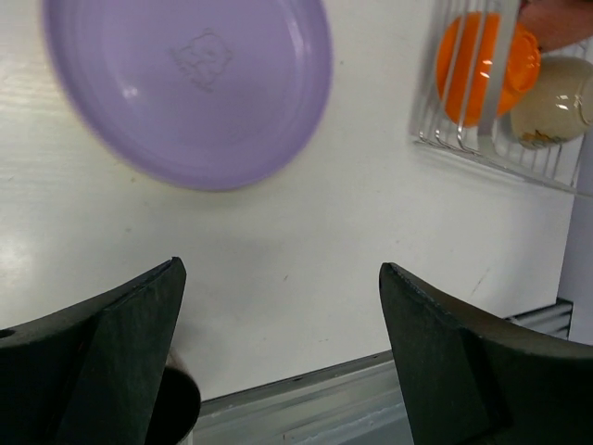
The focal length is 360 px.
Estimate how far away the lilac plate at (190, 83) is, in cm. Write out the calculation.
Physical span ≈ 18.8 cm
Edge pixels: (68, 95), (328, 95)
Span in pixels = 328 - 68 = 260 px
Distance = focal length * physical span / span in pixels = 360 * 18.8 / 260 = 26.0 cm
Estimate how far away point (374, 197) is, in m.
0.393
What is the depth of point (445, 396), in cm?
8.5
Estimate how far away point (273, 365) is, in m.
0.367
